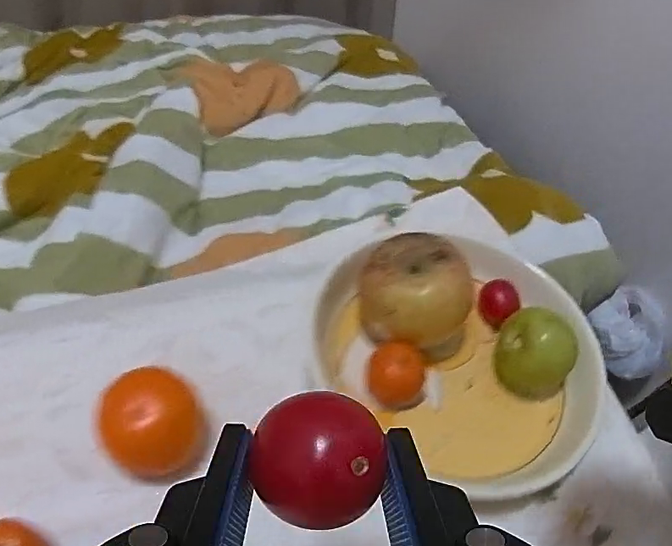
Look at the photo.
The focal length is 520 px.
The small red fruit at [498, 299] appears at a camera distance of 13.7 inches.
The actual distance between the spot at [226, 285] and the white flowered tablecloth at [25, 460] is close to 7.1 inches.
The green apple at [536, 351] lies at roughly 11.8 inches from the camera.
